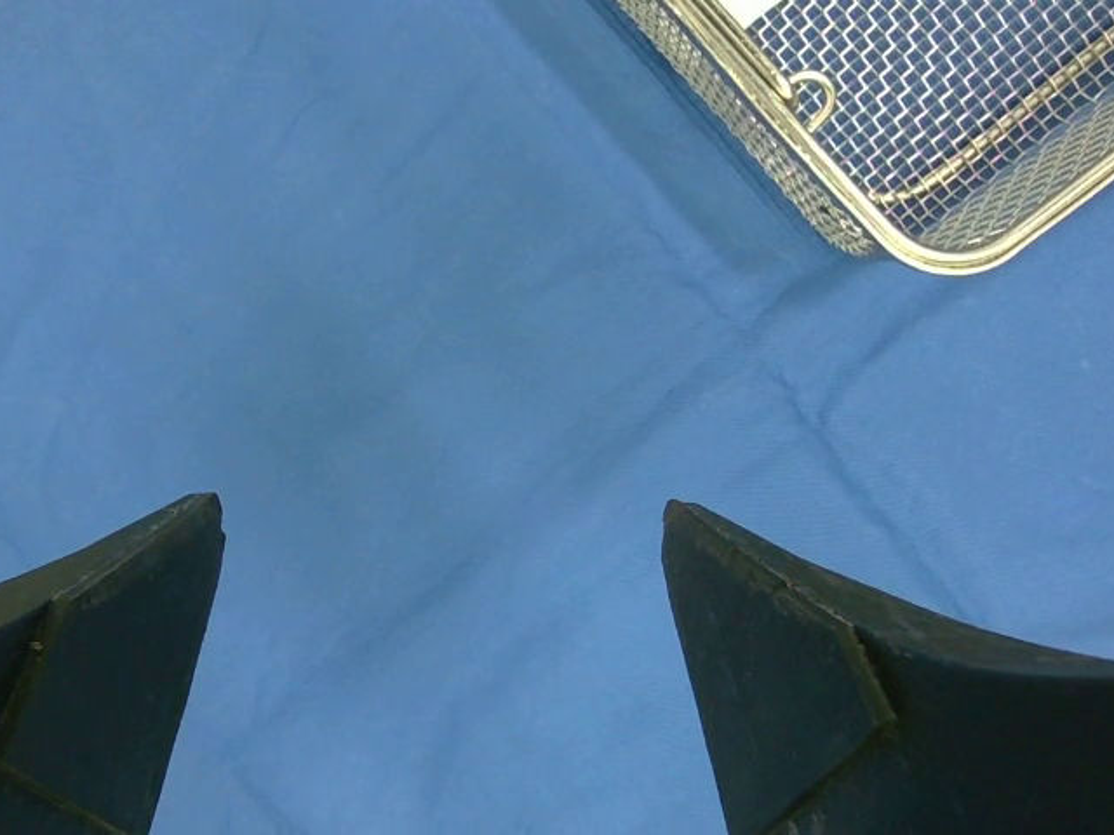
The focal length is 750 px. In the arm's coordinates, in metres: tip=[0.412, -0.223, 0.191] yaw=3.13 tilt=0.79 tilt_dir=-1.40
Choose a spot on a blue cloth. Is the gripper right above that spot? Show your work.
Blue cloth: at (342, 261)
Spot straight below the gripper: (514, 426)
Error right in the picture: about -0.072 m
Error up in the picture: about 0.068 m
Picture right, in the arm's axes = (cos(yaw), sin(yaw)) = (cos(3.13), sin(3.13)) = (-1.000, 0.012)
Picture up, in the arm's axes = (-sin(yaw), cos(yaw)) = (-0.012, -1.000)
Move = error right * picture right + error up * picture up = -0.072 * (-1.000, 0.012) + 0.068 * (-0.012, -1.000) = (0.071, -0.069) m
Target = tip + move = (0.412, -0.223) + (0.071, -0.069) = (0.483, -0.292) m
Length of the move = sqrt(0.071^2 + (-0.069)^2) = 0.099 m
Lined up (within 0.02 m)? 0.099 >= 0.02, so no
